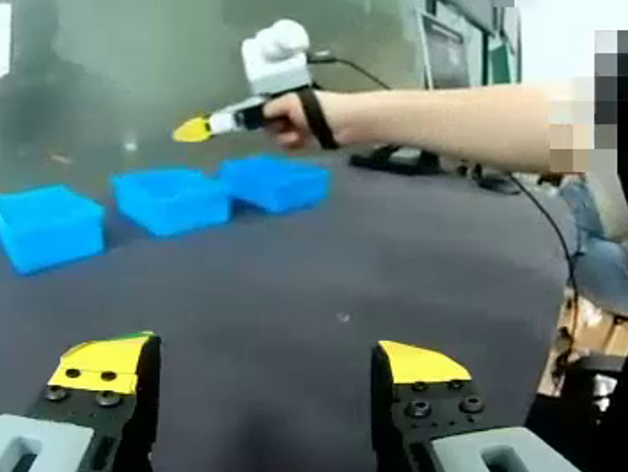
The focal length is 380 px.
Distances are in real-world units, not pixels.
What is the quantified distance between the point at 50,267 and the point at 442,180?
2.526 ft

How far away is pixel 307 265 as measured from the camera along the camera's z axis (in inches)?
15.81

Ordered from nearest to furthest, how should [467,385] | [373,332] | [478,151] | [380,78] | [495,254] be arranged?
[467,385], [373,332], [478,151], [495,254], [380,78]

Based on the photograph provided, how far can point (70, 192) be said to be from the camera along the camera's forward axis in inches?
16.65

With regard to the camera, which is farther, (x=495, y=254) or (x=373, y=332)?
(x=495, y=254)

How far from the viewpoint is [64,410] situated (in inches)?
2.53

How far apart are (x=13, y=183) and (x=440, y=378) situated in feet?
2.250

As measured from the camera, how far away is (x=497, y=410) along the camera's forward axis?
0.679 feet

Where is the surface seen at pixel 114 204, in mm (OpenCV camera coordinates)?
(-317, -43, 540)

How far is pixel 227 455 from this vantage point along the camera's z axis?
0.175 m

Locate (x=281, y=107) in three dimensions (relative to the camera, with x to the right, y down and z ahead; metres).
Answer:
(-0.034, -0.136, 0.383)

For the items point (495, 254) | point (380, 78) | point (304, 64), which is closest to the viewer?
point (304, 64)

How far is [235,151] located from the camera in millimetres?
836

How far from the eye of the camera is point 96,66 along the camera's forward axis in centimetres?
53.7

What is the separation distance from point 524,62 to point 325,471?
231.6 centimetres

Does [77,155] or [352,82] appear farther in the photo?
[352,82]

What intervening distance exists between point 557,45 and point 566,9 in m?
0.235

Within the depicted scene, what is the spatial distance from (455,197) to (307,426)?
578 mm

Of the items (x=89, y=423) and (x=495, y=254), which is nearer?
(x=89, y=423)

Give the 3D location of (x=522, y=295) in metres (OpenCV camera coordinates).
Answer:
(0.215, 0.066, 0.342)

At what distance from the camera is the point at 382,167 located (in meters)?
0.862

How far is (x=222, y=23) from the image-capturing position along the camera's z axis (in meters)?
0.696

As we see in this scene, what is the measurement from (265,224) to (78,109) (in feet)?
1.314
